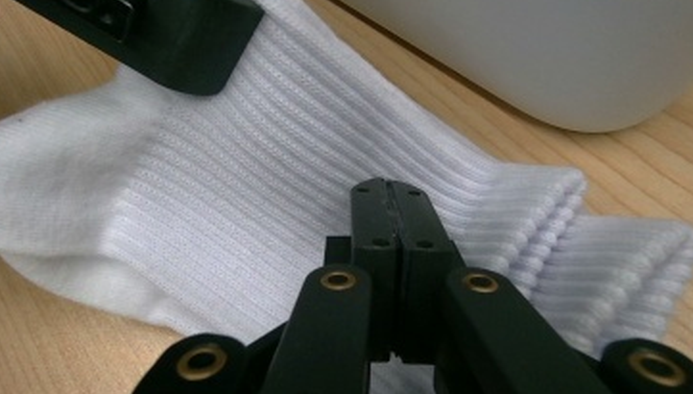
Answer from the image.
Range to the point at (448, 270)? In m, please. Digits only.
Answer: 0.074
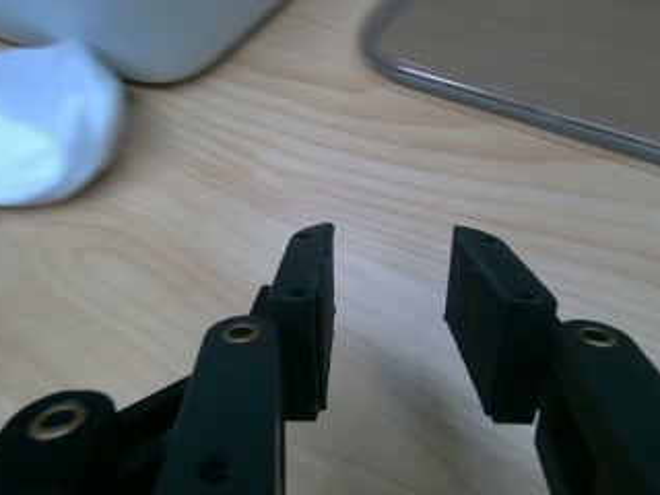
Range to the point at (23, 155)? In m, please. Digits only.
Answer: 0.185
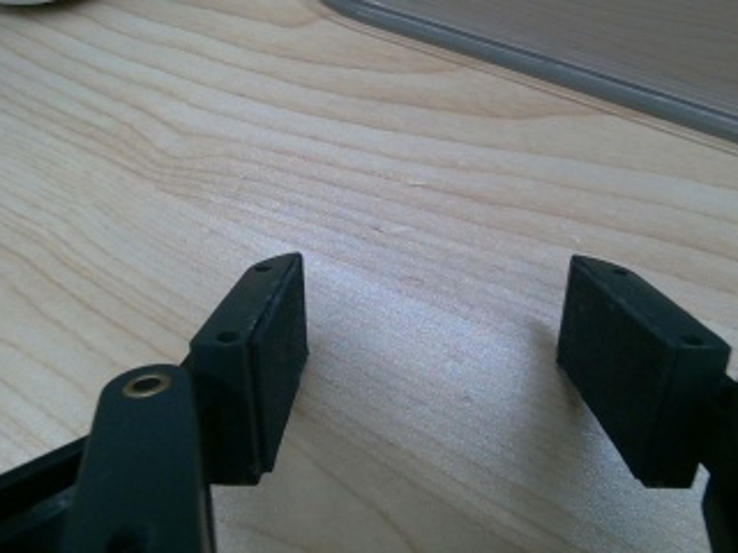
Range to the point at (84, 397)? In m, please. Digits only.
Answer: 0.106
